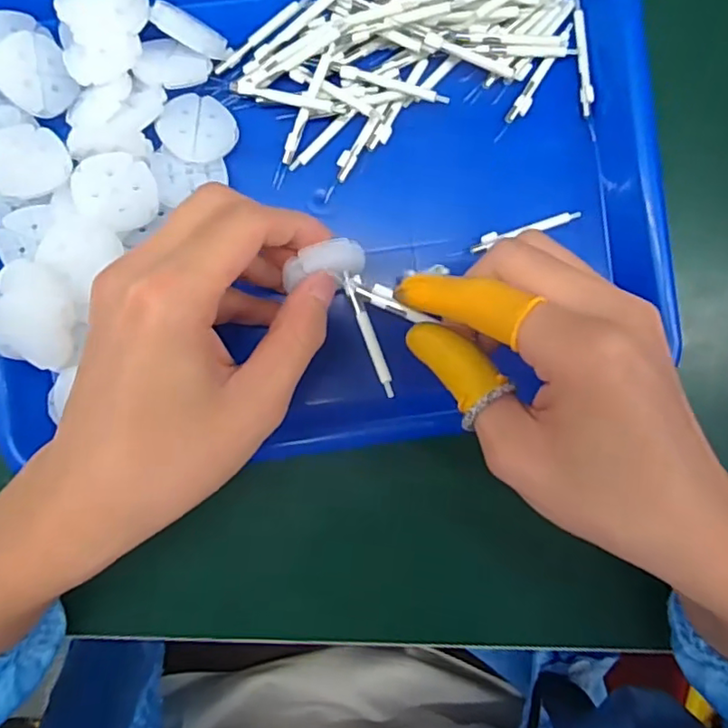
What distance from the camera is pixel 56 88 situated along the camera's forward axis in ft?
0.89

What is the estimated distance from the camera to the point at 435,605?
0.34 m

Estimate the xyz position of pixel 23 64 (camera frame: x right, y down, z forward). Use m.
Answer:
(-0.155, -0.137, 0.264)

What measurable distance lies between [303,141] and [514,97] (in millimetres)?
109

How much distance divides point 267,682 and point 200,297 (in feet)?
1.09

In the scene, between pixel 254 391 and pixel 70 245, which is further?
pixel 70 245

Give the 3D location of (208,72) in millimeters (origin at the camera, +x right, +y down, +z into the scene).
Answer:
(-74, -139, 276)

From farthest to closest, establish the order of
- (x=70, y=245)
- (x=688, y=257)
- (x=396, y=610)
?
(x=688, y=257), (x=396, y=610), (x=70, y=245)

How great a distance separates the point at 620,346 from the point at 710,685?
0.19 metres

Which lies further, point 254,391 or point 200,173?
point 200,173

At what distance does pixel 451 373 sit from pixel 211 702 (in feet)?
1.08

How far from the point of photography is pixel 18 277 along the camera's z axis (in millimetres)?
253

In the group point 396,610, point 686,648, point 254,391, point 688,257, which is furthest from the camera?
point 688,257

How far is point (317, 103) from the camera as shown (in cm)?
28.3

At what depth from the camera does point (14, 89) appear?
264 mm

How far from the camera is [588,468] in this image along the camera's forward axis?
0.20 m

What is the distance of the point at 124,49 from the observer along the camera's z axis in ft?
0.86

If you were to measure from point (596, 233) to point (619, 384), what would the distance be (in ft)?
0.49

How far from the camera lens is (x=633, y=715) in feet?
1.23

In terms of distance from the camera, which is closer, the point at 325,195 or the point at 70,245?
the point at 70,245

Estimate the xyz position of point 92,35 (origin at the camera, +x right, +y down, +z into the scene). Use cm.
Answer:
(-12.2, -14.7, 25.9)

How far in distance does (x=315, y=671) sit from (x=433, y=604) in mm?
136

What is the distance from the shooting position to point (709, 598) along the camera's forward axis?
0.727 ft
